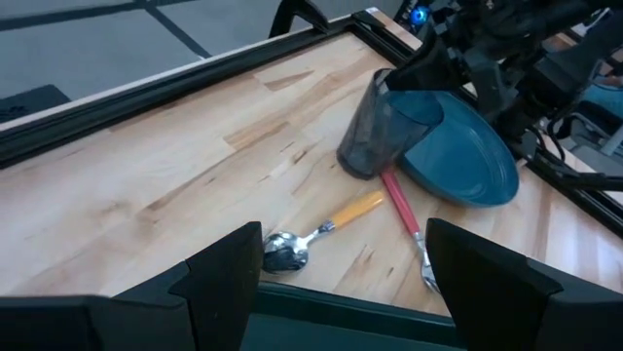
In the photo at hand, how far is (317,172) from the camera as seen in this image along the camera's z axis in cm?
38.2

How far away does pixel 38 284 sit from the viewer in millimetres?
221

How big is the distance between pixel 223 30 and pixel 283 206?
196.0 cm

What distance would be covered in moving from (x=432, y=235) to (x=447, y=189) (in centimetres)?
33.8

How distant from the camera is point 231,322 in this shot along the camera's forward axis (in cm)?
7.7

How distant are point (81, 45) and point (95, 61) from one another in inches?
5.17

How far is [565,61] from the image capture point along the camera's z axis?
48.4 centimetres

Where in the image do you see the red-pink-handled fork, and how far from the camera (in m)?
(398,197), 0.401 m

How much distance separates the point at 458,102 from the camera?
1.831 ft

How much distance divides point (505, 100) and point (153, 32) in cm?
193.7

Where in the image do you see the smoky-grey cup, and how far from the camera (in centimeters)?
[384, 132], 34.2 centimeters

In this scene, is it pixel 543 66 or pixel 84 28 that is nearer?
pixel 543 66

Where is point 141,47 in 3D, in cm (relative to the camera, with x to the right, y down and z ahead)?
(-89.8, -68.1, 162.1)

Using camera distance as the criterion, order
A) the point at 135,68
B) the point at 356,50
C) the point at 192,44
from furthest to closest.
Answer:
1. the point at 192,44
2. the point at 135,68
3. the point at 356,50

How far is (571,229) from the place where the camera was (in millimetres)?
518

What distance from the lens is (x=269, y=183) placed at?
346 millimetres

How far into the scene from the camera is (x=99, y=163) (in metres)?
0.29

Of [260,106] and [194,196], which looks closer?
[194,196]

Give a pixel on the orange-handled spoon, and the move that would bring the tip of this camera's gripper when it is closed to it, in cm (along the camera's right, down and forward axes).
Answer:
(321, 229), offset (-0.3, 3.4, 22.1)

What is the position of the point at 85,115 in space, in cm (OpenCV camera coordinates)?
(-21.7, -6.0, 29.5)
